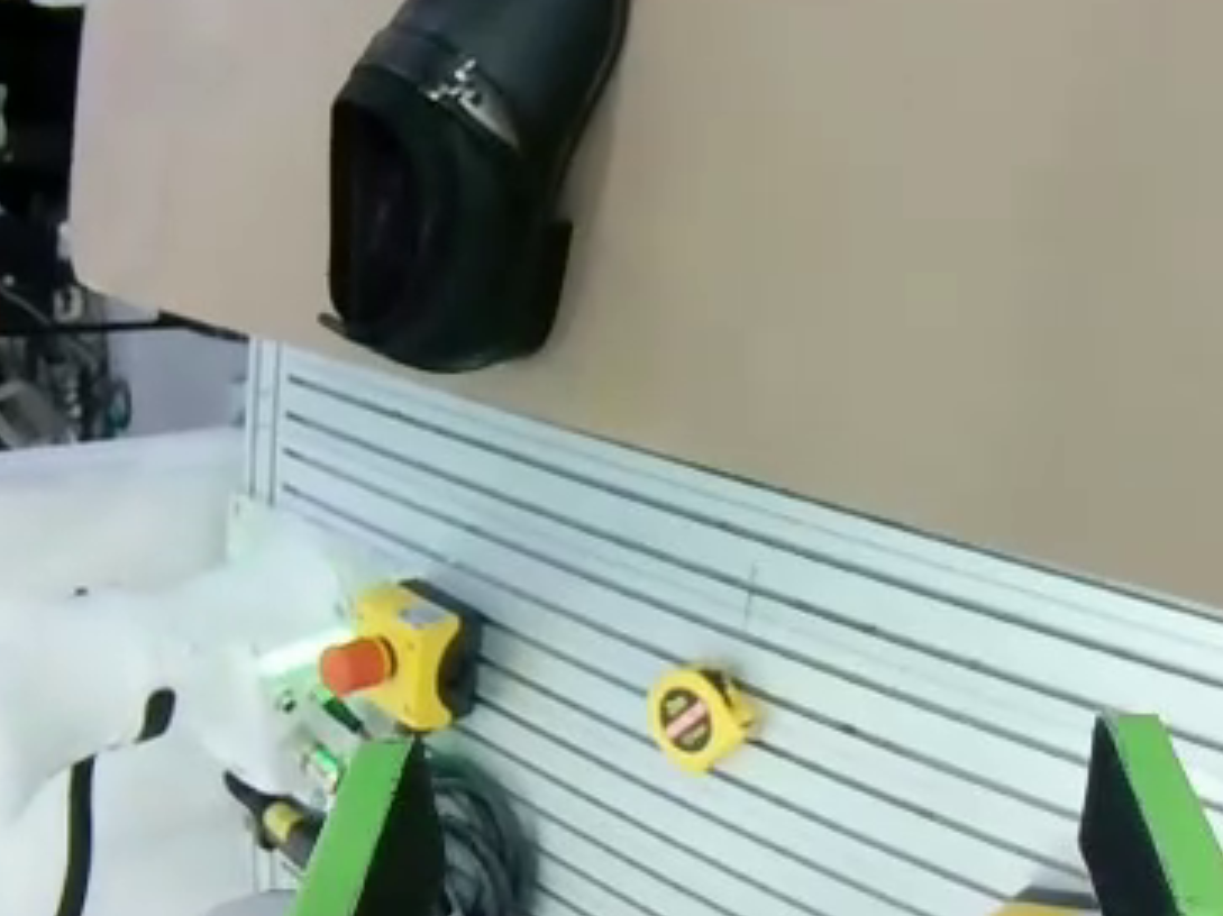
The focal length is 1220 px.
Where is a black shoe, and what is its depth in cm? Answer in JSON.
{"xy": [466, 102], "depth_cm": 48.6}
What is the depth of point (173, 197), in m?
0.775
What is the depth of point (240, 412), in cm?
246.5
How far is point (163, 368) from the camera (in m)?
2.705
